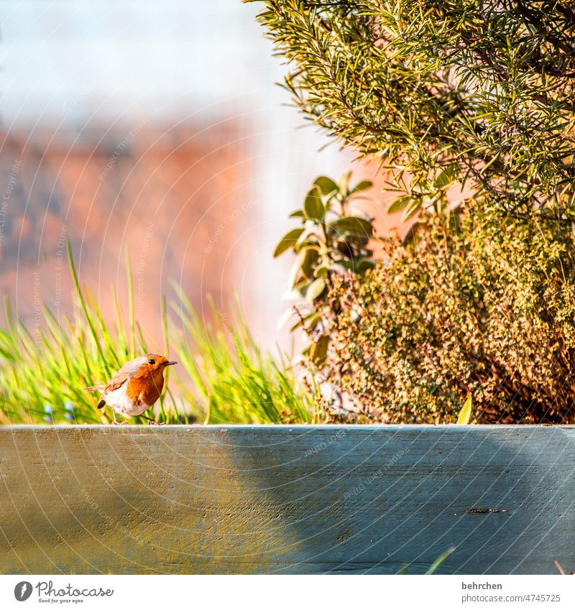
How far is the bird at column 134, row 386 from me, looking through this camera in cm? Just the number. 107
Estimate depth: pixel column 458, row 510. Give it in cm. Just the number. 106
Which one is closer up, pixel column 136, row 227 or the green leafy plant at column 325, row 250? green leafy plant at column 325, row 250
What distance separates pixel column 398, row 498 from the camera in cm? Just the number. 106
